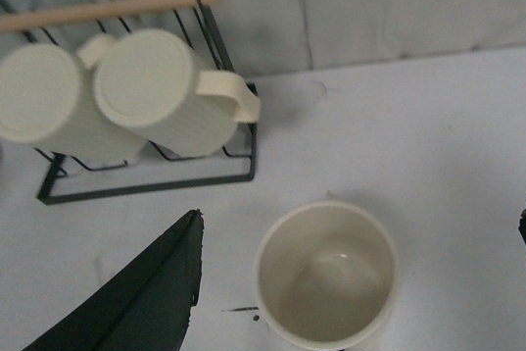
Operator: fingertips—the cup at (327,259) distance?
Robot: 254 mm
